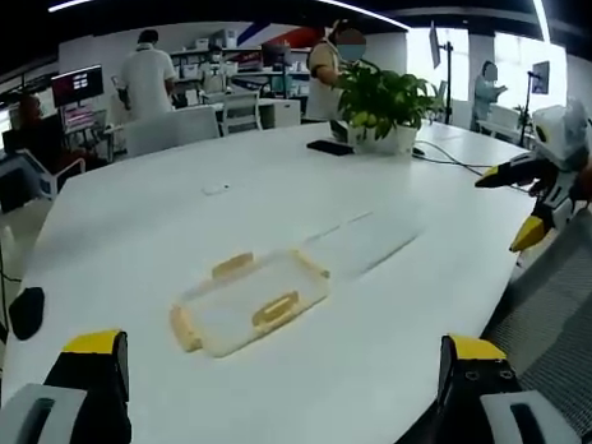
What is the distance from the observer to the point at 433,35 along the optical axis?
1585mm

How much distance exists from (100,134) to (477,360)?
434.0cm

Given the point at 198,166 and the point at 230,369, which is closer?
the point at 230,369

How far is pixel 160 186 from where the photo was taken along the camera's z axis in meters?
0.652

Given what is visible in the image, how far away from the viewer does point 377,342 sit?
0.856 feet

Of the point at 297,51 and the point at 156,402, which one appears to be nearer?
the point at 156,402

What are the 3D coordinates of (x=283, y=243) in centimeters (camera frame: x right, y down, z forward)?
(-1.9, 3.3, 42.9)

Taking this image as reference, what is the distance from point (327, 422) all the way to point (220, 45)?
6655 mm

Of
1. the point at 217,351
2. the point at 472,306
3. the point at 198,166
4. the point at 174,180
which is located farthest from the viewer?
the point at 198,166

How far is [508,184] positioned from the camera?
290 millimetres

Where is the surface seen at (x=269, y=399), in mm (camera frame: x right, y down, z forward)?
(-22, 162, 206)

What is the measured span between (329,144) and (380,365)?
32.28 inches

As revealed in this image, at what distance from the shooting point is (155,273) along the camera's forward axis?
1.162 ft

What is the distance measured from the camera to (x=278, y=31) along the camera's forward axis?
5307mm

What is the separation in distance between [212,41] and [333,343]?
6637 mm

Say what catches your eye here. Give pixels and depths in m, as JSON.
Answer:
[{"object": "large white desk", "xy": [266, 407], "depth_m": 0.199}]

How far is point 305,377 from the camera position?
229 millimetres

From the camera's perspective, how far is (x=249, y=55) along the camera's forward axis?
517.7 cm
